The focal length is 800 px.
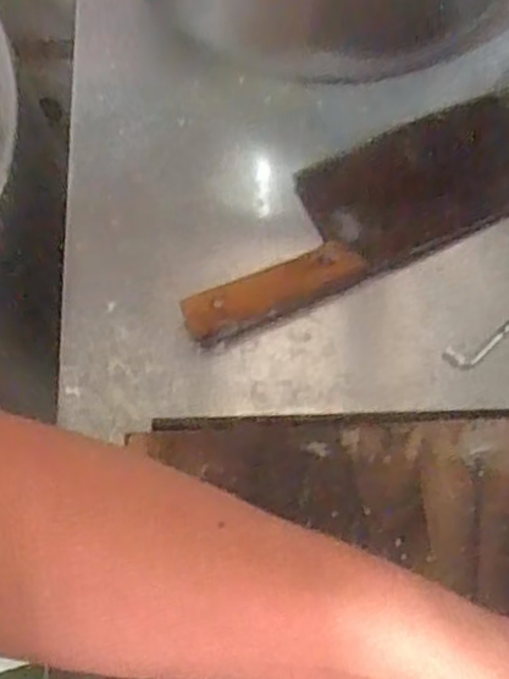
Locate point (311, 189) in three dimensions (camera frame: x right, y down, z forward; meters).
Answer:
(0.040, -0.101, 0.558)

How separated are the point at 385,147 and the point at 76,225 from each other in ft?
0.71

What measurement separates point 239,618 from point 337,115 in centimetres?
38.6

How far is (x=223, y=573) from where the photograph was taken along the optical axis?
11.37 inches

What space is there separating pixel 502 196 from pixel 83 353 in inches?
11.55

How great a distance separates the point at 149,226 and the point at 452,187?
8.10 inches

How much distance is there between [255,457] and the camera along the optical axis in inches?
17.93

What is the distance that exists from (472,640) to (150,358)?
29.4 cm

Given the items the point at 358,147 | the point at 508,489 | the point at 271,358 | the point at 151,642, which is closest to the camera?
the point at 151,642

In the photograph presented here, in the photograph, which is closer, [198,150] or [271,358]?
[271,358]

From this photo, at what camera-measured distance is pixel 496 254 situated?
527 millimetres

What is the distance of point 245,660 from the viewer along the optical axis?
0.971 feet

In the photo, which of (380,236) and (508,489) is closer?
(508,489)

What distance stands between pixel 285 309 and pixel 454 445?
0.469 feet

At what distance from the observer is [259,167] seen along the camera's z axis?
57.2 cm

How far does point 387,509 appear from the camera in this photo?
1.442ft

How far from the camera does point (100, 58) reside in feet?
1.94

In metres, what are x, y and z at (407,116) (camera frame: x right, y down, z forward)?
(0.108, -0.155, 0.573)

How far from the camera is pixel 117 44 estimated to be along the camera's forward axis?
59.1 cm

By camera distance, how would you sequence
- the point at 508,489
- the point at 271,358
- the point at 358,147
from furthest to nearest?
the point at 358,147 → the point at 271,358 → the point at 508,489

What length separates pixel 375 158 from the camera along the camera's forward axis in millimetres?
555

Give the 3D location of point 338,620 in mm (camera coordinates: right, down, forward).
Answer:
(31, 103, 285)
